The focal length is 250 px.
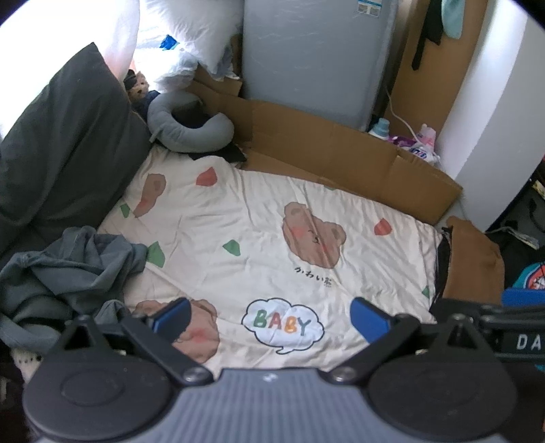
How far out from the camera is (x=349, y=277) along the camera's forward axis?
23.61 inches

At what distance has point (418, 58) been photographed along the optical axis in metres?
0.56

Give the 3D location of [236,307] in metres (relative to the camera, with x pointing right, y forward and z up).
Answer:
(-0.077, 0.541, -0.158)

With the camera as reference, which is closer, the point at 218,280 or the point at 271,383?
the point at 271,383

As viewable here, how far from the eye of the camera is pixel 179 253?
607mm

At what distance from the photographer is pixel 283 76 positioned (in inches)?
25.86

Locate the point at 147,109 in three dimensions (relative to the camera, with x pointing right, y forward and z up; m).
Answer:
(-0.407, 0.665, 0.424)

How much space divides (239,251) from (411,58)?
872 mm

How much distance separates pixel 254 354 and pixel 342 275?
0.952 ft

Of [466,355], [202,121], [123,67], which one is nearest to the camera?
[466,355]

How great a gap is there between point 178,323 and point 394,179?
0.74m

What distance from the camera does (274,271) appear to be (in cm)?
60.0

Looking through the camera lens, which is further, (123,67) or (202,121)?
(202,121)

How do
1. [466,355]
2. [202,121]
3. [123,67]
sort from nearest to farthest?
[466,355] → [123,67] → [202,121]

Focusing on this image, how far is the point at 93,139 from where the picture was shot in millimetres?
505

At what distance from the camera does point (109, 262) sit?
0.51 meters

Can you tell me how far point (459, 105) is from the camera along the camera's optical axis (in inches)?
22.76

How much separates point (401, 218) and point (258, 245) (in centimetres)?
47.0

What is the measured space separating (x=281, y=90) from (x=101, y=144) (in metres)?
0.57

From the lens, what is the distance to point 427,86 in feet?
2.08

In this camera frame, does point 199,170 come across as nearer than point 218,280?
No

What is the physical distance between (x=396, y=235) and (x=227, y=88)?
732mm

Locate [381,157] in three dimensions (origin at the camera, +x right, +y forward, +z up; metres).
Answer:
(0.333, 0.662, 0.243)
